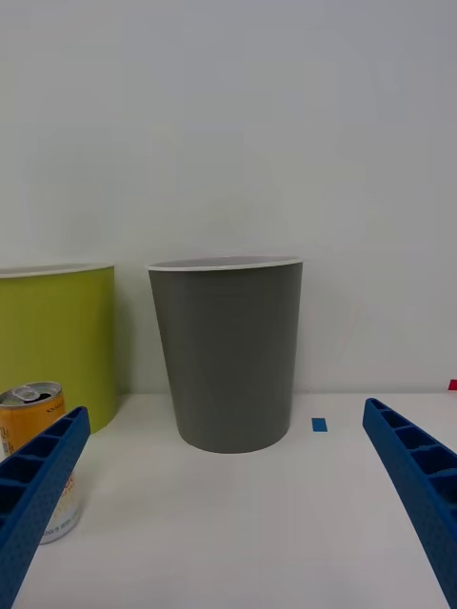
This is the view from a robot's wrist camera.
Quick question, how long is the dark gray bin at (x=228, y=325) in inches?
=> 11.1 in
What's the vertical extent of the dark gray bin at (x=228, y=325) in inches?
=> 9.0 in
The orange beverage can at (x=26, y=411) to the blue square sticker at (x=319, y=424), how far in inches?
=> 14.5 in
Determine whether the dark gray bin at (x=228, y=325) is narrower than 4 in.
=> Nope
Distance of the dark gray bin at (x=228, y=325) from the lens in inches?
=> 16.1 in
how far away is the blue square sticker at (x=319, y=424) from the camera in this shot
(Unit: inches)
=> 20.2 in
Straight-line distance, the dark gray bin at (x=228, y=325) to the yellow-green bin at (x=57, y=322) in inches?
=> 8.4 in
